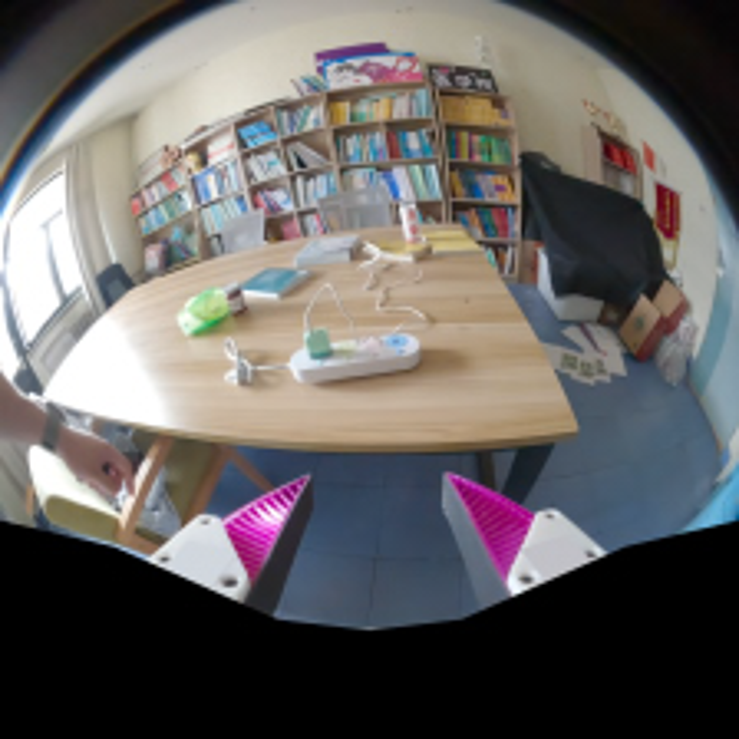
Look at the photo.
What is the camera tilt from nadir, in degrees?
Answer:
49 degrees
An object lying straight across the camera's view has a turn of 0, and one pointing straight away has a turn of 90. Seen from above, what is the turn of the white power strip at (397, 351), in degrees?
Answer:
5 degrees
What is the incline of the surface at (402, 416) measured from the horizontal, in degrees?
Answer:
0 degrees
